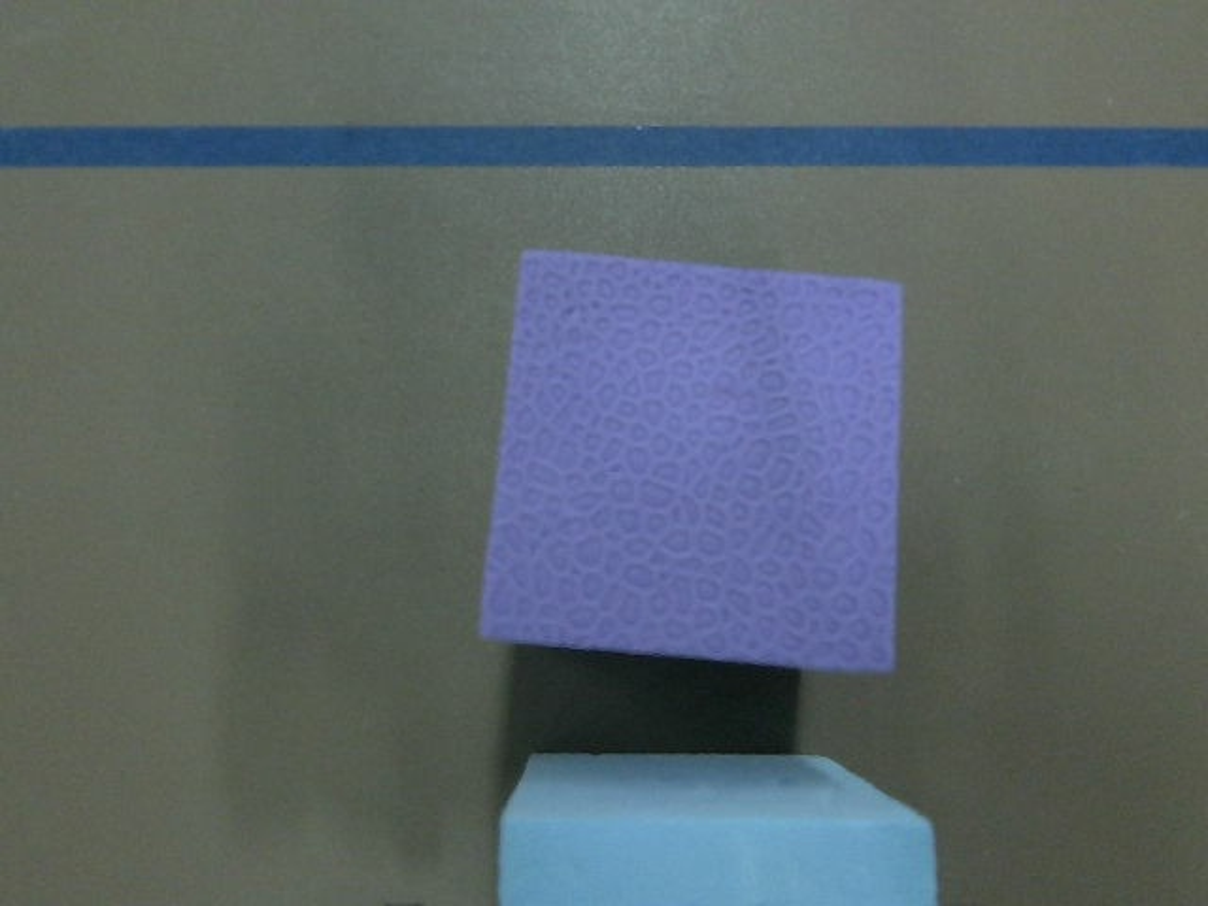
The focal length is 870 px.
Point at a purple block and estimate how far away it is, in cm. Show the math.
Position in the image: (699, 474)
Edges: (501, 444), (899, 480)
Size in the image = √((899 − 501)² + (480 − 444)²) = 400 px
Physical size ≈ 6.1 cm
Distance from the camera = focal length × physical size / size in the image = 870 × 6.1 / 400 = 13.3 cm
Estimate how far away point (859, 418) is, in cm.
13.3
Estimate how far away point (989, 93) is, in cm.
21.2
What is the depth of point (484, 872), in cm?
17.8
